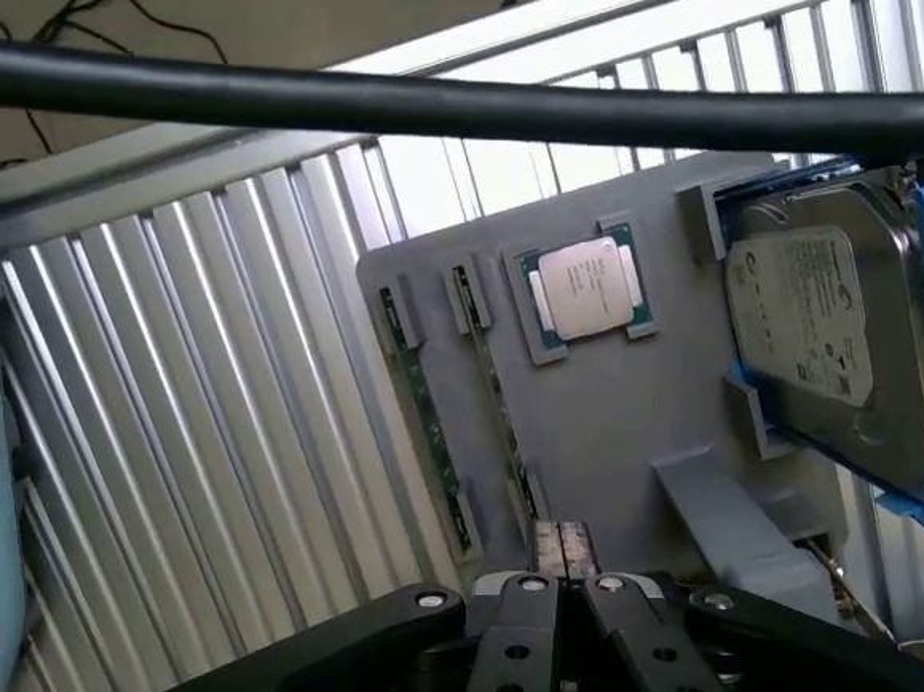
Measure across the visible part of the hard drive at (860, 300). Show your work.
Real span ≈ 10.2 cm
Endpoints: (840, 166), (890, 488)
Span in the image = sqrt((890 - 840)^2 + (488 - 166)^2) = 326 px
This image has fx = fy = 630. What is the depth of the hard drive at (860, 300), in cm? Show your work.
Depth = focal length * real span / span in the image = 630 * 10.2 / 326 = 19.7 cm
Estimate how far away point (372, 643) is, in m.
0.094
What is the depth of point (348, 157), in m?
0.305
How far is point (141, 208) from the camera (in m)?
0.313
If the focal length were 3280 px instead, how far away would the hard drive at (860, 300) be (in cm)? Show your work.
Depth = focal length * real span / span in the image = 3280 * 10.2 / 326 = 102.6 cm
